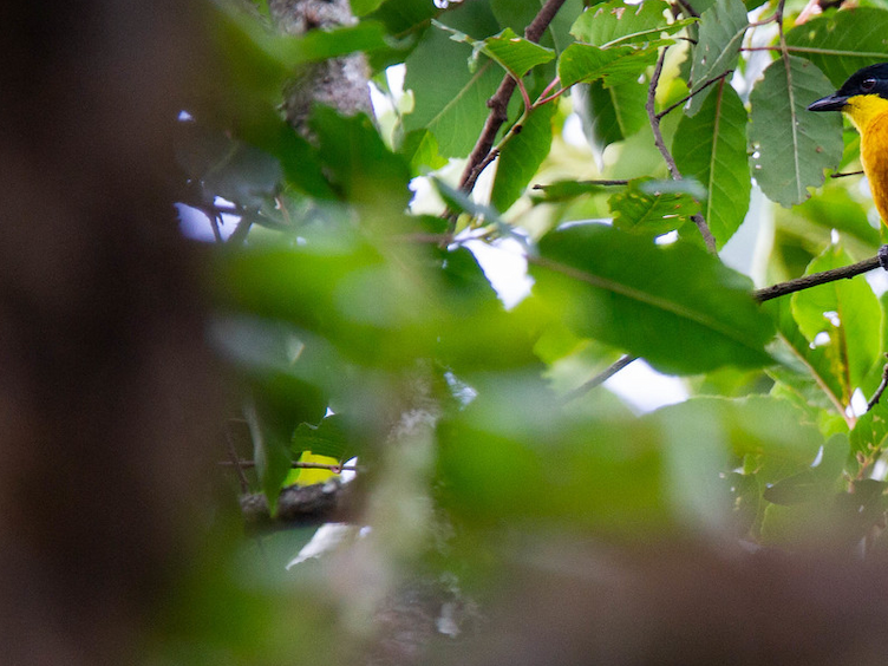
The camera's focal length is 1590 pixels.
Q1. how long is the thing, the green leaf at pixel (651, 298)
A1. ~3.0 in.

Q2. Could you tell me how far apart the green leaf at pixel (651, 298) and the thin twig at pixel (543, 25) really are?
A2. ~15.5 in.

